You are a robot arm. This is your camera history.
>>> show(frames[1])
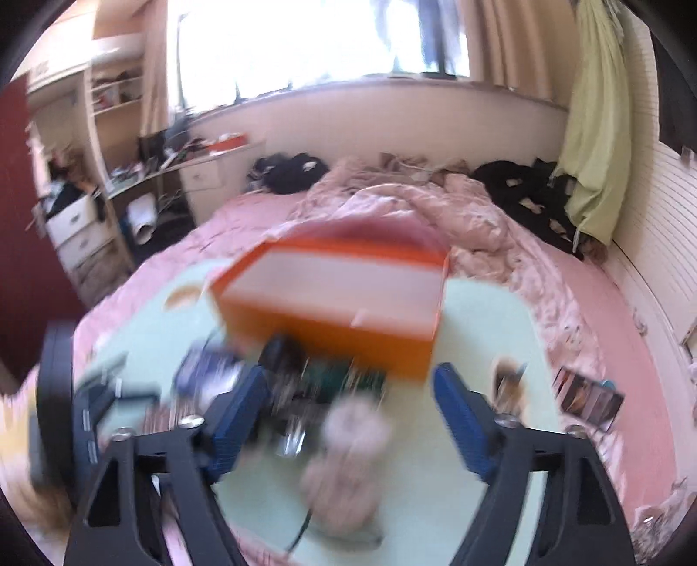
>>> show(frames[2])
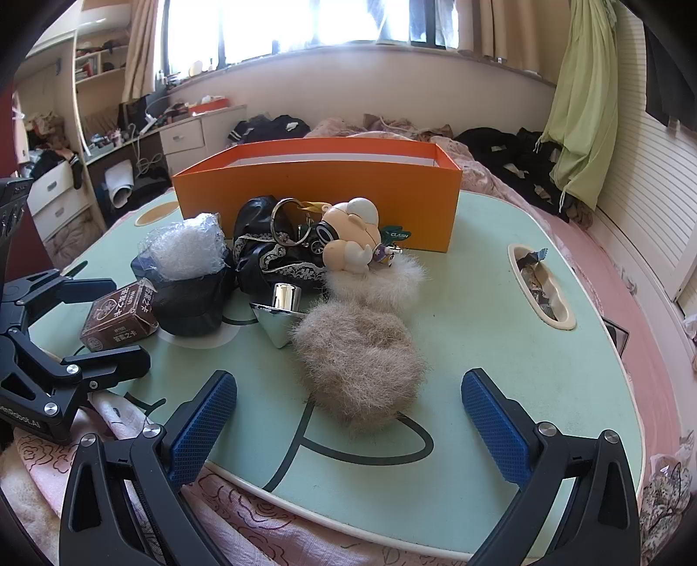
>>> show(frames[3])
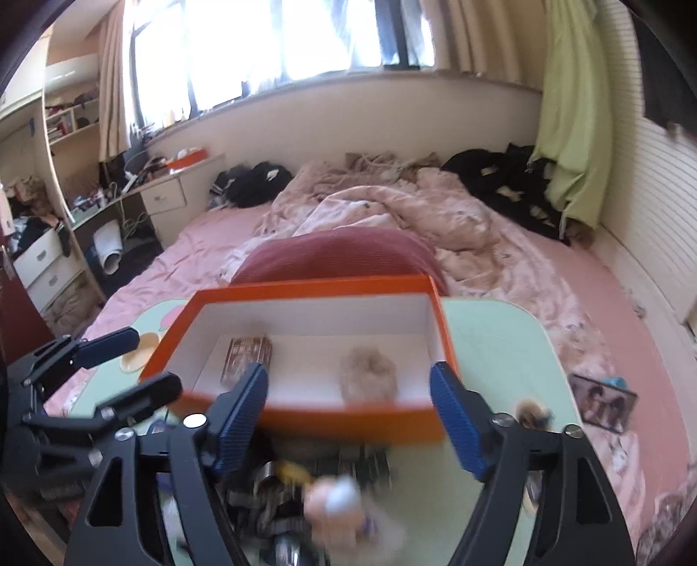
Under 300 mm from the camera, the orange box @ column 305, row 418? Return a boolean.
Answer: True
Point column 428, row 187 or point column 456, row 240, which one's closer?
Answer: Point column 456, row 240.
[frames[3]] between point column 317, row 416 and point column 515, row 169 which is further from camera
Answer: Point column 515, row 169.
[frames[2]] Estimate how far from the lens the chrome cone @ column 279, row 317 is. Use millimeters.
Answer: Approx. 132 mm.
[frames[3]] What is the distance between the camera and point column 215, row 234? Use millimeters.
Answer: Approx. 1135 mm.
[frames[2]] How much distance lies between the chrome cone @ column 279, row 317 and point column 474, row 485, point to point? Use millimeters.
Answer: Approx. 126 mm.
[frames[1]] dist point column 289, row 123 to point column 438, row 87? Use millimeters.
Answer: Approx. 852 mm.
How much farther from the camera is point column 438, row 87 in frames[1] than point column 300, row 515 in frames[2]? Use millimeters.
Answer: 944 mm.
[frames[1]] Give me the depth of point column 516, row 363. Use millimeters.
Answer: Approx. 256 mm.
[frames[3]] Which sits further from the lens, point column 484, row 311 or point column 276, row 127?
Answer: Point column 276, row 127.
